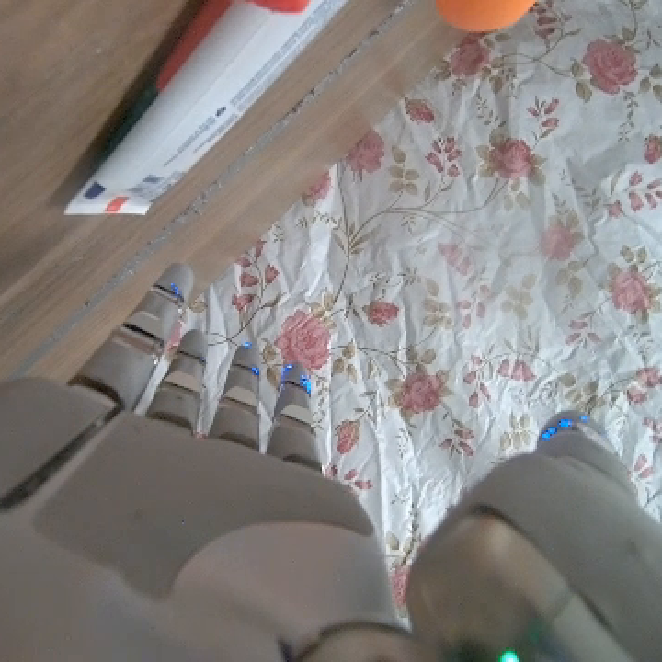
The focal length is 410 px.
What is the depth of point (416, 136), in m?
0.579
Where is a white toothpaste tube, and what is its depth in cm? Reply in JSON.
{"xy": [256, 39], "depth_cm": 14.3}
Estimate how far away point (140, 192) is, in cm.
18.6
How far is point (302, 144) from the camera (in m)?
0.375
